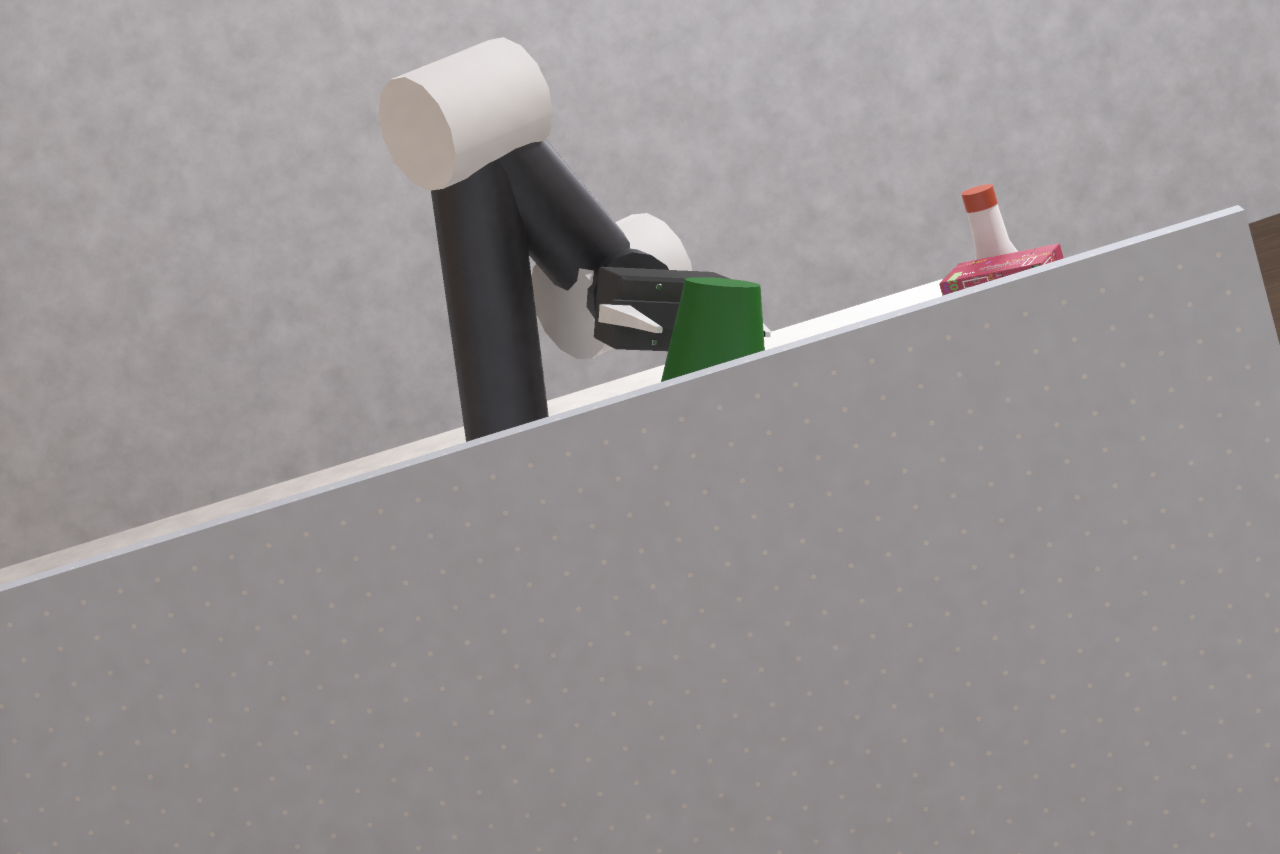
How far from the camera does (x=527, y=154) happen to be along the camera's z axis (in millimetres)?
2205

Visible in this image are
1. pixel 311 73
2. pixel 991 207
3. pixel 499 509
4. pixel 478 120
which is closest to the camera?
pixel 499 509

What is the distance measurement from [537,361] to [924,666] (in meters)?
0.463

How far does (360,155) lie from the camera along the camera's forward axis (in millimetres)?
5334

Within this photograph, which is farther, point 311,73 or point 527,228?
point 311,73

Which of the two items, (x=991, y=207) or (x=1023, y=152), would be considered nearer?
(x=991, y=207)

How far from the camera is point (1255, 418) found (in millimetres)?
1976

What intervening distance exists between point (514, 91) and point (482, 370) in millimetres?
241

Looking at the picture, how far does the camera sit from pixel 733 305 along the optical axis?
2.033 metres

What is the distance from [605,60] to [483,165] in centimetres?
322.2

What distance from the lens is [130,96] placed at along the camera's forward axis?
5.247 meters

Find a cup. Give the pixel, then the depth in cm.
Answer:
(714, 325), 203.2 cm

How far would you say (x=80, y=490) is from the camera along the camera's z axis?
539.0cm

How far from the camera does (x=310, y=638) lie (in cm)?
200.6

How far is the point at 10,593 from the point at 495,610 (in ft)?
1.153

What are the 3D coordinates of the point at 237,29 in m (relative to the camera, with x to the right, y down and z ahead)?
(-0.768, -0.759, 5.250)

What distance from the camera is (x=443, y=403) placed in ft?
17.911

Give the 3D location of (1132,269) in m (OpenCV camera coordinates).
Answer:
(0.349, -0.112, 1.947)
